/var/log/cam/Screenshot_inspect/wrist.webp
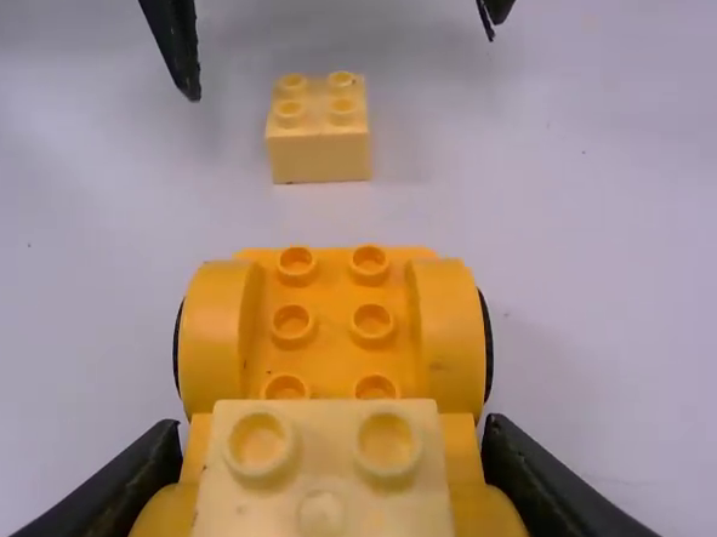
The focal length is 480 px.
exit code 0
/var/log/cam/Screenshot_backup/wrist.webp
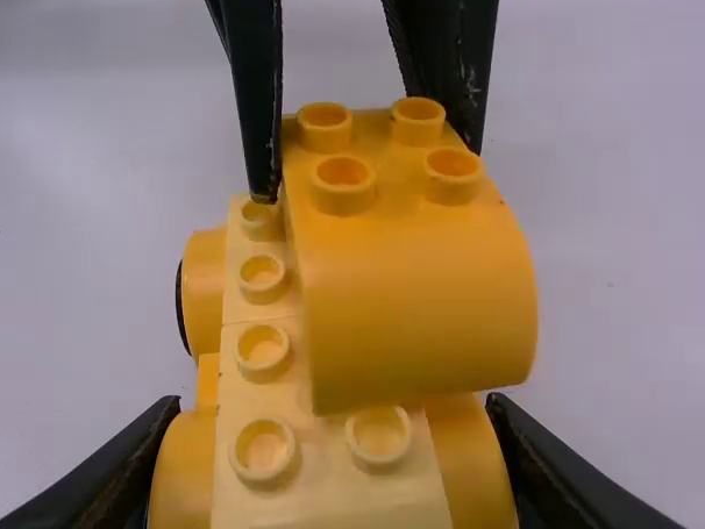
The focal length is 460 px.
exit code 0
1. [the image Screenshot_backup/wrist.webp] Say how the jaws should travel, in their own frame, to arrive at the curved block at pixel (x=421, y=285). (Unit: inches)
0.4 right / 1.6 up / 0.6 back
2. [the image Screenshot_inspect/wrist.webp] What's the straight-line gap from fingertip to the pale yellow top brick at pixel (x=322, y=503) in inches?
1.4
